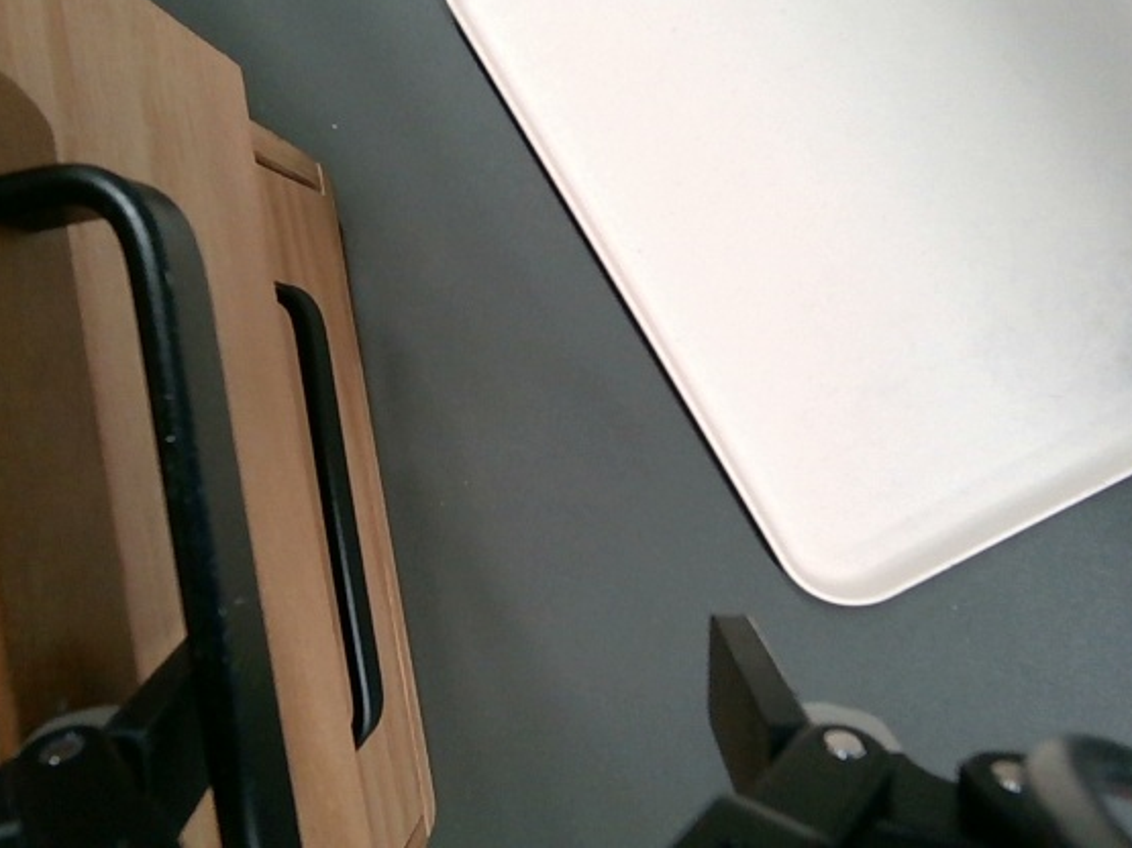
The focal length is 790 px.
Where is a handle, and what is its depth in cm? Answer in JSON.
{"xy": [309, 323], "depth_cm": 27.4}
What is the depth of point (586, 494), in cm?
39.0
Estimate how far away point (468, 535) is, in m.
0.401
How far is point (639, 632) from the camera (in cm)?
38.7
